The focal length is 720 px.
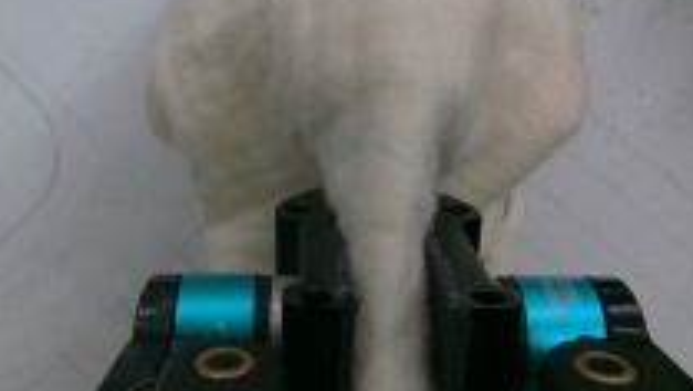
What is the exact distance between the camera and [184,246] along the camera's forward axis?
193 mm

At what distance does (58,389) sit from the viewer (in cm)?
16.8

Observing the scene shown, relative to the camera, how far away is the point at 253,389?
0.215 feet

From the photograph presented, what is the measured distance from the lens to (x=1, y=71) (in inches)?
7.89

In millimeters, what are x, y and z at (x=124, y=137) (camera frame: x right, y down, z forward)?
(-63, -16, 202)

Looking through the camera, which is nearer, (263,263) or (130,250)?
(263,263)

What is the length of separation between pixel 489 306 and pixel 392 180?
0.020m

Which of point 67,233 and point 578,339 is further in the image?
point 67,233

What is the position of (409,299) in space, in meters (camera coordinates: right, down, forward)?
(0.008, 0.013, 0.089)

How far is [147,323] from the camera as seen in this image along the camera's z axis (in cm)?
7.8

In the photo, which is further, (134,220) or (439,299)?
(134,220)

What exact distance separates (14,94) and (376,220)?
0.150 meters

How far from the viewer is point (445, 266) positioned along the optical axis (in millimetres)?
85

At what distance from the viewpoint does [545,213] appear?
231 mm

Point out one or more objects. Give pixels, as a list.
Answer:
- cloth (379, 67)

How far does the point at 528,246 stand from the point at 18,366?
14.8 cm

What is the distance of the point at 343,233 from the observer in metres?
0.092
